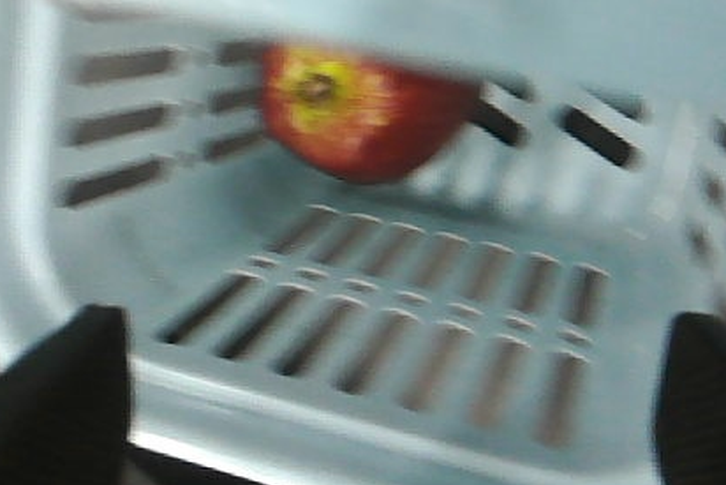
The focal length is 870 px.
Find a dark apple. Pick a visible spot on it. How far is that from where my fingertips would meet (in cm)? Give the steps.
Where the fingertips would meet: pixel (413, 375), depth ~ 12.0 cm
Dark apple: pixel (365, 120), depth ~ 25.3 cm
Forward = object depth - fingertip depth = 25.3 - 12.0 = 13.3 cm
Right of the fingertips ~ -1.4 cm
Down from the fingertips ~ -4.1 cm
Straight-line distance = sqrt(forward**2 + right**2 + down**2) = sqrt(13.3**2 + (-1.4)**2 + (-4.1)**2) = 14.0 cm
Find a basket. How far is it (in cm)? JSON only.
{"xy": [425, 351], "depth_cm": 24.0}
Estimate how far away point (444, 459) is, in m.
0.203
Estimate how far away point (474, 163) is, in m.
0.327
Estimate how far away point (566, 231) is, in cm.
31.9
